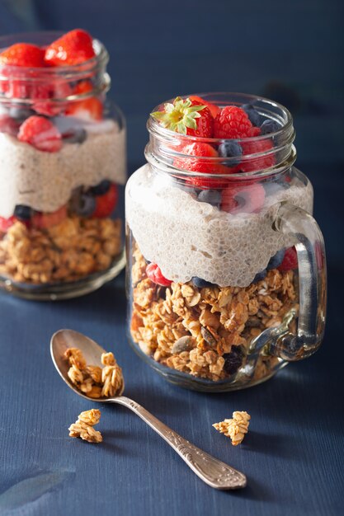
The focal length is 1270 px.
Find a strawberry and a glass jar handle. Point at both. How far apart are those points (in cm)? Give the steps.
Strawberry: at (186, 118), depth ~ 54.8 cm
Glass jar handle: at (305, 284), depth ~ 55.8 cm
Gap across the image ~ 8.9 cm
Depth gap = 55.8 - 54.8 = 1.0 cm
Distance = sqrt(gap across the image**2 + depth gap**2) = sqrt(8.9**2 + 1.0**2) = 9.0 cm
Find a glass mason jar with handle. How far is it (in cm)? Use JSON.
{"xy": [224, 254], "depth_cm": 55.2}
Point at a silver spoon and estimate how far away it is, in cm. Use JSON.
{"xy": [174, 440], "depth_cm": 54.9}
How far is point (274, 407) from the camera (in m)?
0.586
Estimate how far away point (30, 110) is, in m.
0.634
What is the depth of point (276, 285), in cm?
56.8
